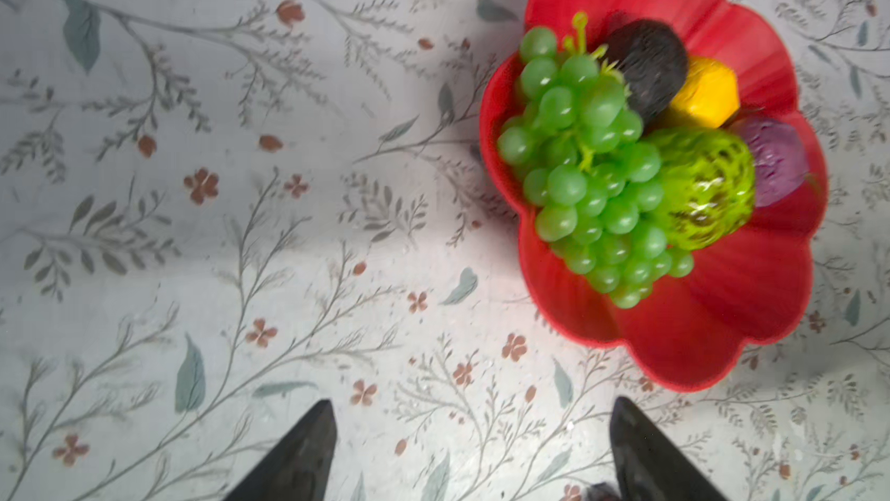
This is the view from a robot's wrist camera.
Question: Suppose the purple fruit at (771, 139) gets towed away from the green ball at (539, 45). Which side of the purple fruit at (771, 139) is at the back, left or right?
Answer: left

Question: If the purple fruit at (771, 139) were shoved straight toward the green ball at (539, 45), which way would it slide in the camera's view, right or left?
Answer: left

